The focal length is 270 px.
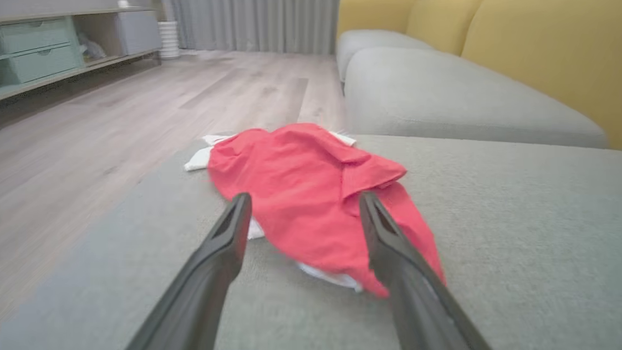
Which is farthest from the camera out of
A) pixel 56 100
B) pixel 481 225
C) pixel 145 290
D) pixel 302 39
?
pixel 302 39

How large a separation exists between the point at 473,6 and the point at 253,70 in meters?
1.757

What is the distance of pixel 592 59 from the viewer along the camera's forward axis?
73.3 cm

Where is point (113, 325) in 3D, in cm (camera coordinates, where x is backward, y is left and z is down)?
(-17.5, 13.4, 10.3)

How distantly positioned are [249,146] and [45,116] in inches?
72.41

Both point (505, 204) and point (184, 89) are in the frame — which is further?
point (184, 89)

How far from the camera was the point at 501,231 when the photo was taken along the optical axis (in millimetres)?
244

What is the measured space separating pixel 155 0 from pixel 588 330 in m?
3.475

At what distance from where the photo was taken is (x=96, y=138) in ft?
3.983

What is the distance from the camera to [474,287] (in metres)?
0.198

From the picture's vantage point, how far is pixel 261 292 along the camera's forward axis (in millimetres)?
193

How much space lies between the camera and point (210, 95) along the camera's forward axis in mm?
1803

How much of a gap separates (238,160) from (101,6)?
2851mm

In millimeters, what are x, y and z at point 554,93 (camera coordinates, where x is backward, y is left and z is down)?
(-851, -770, -258)

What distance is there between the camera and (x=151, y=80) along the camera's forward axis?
2.085m

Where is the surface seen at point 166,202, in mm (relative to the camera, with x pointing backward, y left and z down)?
(-289, 157, 30)

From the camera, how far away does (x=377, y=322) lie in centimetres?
17.7

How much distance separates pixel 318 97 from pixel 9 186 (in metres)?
1.569

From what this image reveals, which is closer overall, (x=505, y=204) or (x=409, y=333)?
(x=409, y=333)

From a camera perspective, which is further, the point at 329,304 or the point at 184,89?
the point at 184,89

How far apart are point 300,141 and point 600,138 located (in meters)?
0.795

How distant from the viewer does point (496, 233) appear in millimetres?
241

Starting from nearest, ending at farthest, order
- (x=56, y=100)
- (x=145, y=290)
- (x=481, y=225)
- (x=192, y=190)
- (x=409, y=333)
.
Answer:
(x=409, y=333) → (x=145, y=290) → (x=481, y=225) → (x=192, y=190) → (x=56, y=100)
